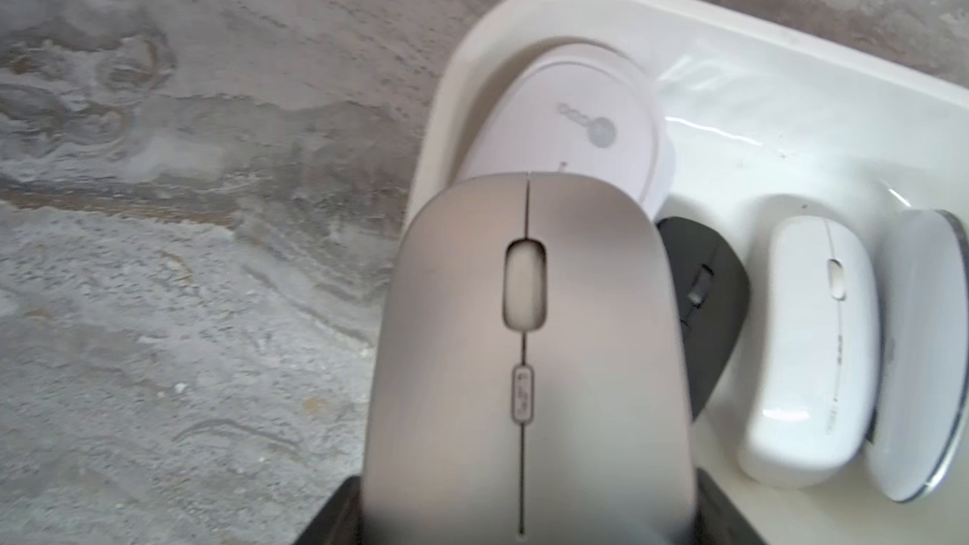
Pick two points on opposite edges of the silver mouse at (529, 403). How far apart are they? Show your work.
Real size ≈ 5.3 cm
Edges: (370, 405), (687, 403)
Size in the image = √((687 - 370)² + (405 - 403)²) = 317 px
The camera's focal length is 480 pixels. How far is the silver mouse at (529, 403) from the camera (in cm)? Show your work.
Depth = focal length × real size / size in the image = 480 × 5.3 / 317 = 8.0 cm
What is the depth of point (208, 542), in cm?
19.2
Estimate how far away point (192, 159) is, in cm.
18.6
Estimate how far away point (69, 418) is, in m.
0.184
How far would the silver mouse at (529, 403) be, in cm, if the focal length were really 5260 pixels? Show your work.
Depth = focal length × real size / size in the image = 5260 × 5.3 / 317 = 87.9 cm
